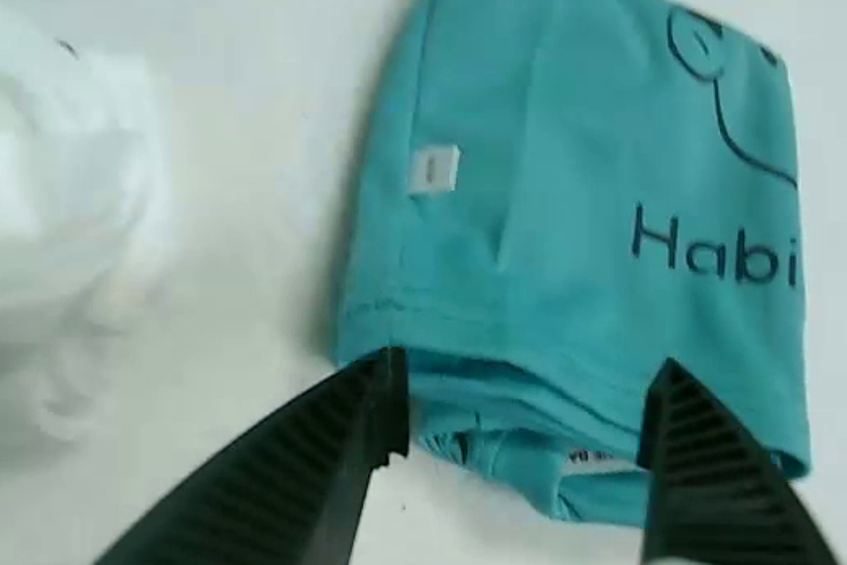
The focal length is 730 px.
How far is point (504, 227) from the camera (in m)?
0.21
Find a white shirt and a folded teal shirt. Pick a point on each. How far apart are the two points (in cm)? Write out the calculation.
White shirt: at (25, 155), depth ~ 20.2 cm
Folded teal shirt: at (595, 204), depth ~ 22.0 cm
Gap across the image ~ 16.1 cm
Depth gap = 22.0 - 20.2 = 1.8 cm
Straight-line distance = sqrt(gap across the image**2 + depth gap**2) = sqrt(16.1**2 + 1.8**2) = 16.2 cm
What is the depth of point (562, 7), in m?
0.22
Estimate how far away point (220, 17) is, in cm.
22.2
